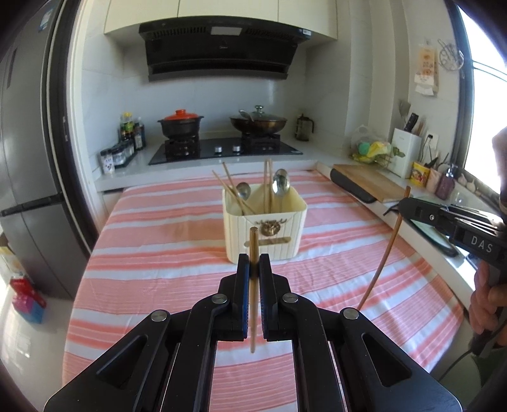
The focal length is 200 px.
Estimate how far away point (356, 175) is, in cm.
69.2
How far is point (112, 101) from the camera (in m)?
0.754
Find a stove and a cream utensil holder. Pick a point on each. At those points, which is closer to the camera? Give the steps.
Stove: at (187, 148), depth ≈ 91.8 cm
Cream utensil holder: at (280, 229), depth ≈ 37.1 cm
Depths: 37.1 < 91.8
Closer: cream utensil holder
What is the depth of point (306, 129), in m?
1.246
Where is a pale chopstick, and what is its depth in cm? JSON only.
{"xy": [254, 232], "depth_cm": 14.2}
